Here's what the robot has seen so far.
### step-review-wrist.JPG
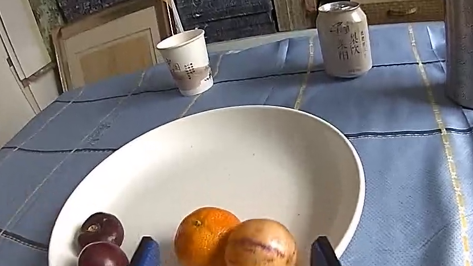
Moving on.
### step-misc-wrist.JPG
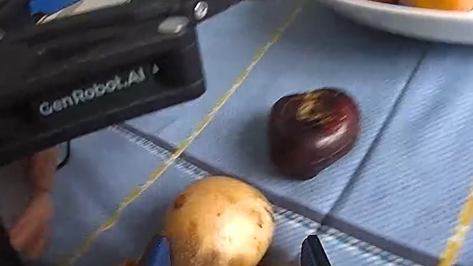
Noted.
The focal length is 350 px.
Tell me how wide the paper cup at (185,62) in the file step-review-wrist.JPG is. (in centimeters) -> 6.1
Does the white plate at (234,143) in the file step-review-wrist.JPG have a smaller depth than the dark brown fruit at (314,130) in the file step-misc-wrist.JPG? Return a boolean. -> false
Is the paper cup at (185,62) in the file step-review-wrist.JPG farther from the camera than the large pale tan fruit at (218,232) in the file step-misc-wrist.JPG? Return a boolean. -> true
